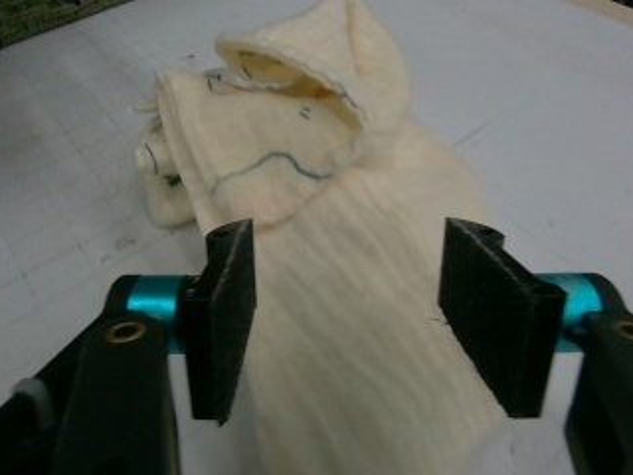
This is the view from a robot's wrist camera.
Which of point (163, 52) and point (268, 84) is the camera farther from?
point (163, 52)

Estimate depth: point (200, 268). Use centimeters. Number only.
17.7

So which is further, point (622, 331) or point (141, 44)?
point (141, 44)

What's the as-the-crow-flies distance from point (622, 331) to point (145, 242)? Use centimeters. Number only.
16.9

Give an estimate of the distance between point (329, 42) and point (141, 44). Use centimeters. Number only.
17.1

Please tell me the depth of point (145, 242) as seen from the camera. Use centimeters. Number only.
18.4

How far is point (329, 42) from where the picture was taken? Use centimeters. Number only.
17.2

